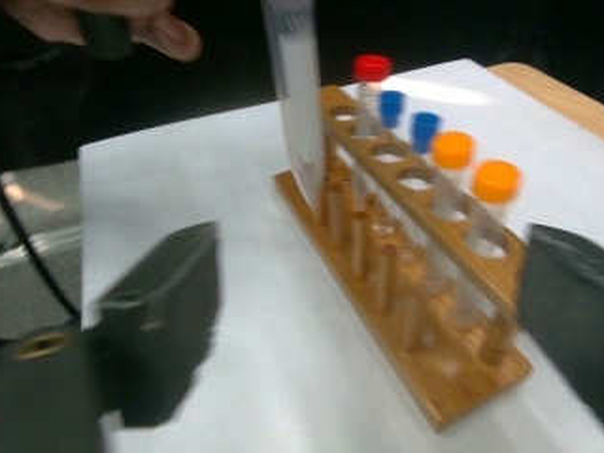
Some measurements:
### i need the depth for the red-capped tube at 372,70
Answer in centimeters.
Somewhere near 25.2cm.

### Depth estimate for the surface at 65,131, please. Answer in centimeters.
I'd say 125.8cm.

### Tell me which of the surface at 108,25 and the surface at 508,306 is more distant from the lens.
The surface at 108,25 is more distant.

